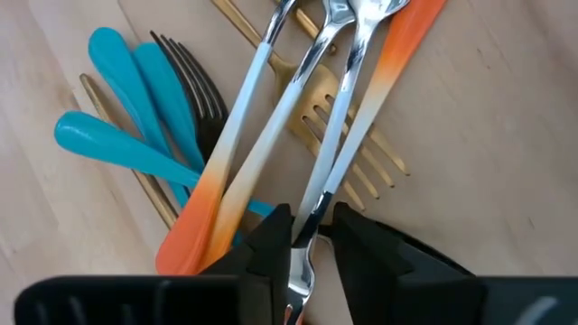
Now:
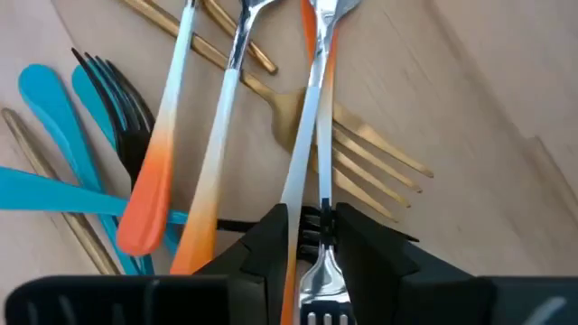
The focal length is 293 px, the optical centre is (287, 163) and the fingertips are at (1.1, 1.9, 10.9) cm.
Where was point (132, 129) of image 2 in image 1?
[207, 116]
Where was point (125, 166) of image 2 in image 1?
[198, 146]
